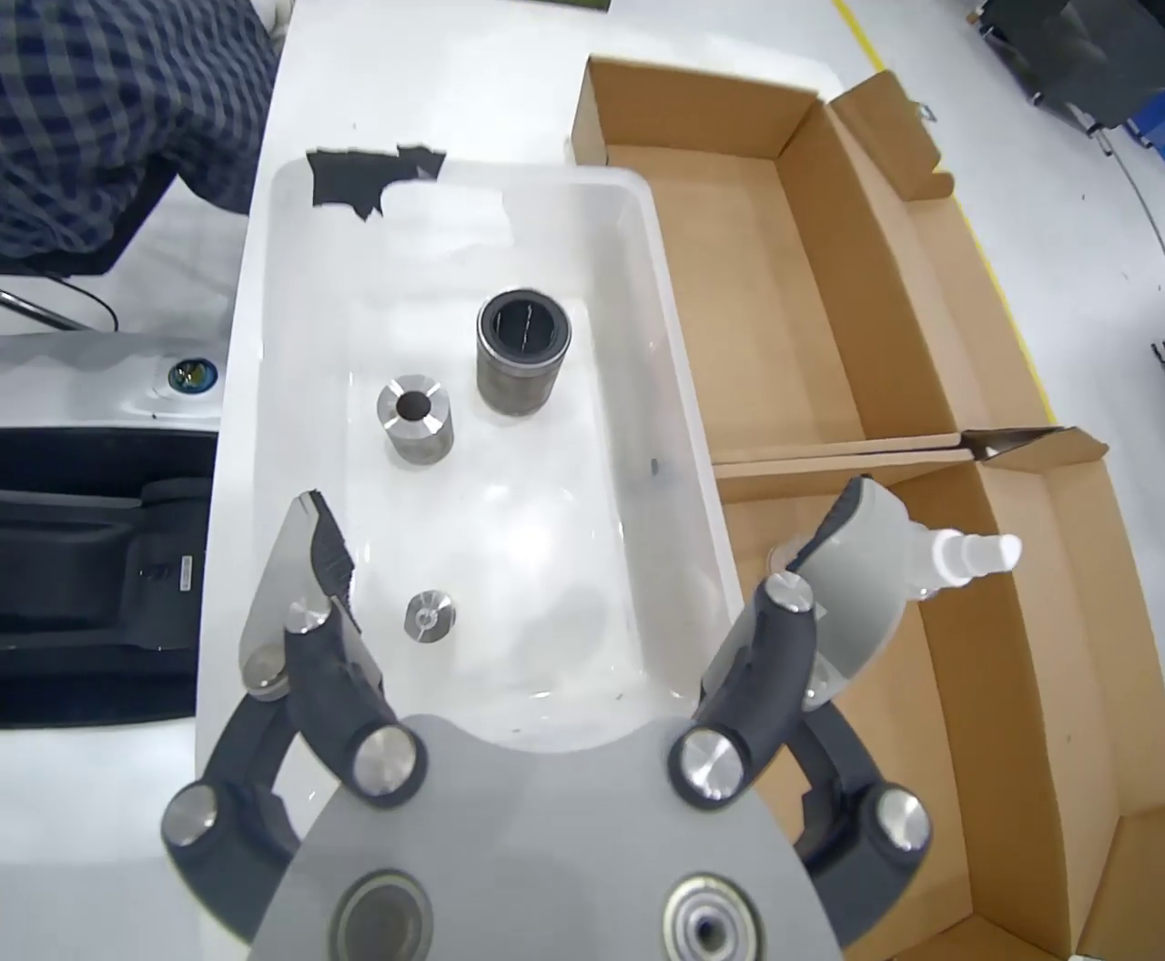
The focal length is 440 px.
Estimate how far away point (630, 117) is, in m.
0.348
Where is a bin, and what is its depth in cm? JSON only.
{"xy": [676, 381], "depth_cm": 21.3}
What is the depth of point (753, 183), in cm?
38.6
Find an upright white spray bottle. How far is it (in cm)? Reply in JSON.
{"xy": [955, 554], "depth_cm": 18.1}
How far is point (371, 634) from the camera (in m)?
0.244
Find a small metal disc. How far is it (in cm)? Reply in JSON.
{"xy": [430, 617], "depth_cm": 20.9}
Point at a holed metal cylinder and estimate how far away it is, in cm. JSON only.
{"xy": [416, 420], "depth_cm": 24.6}
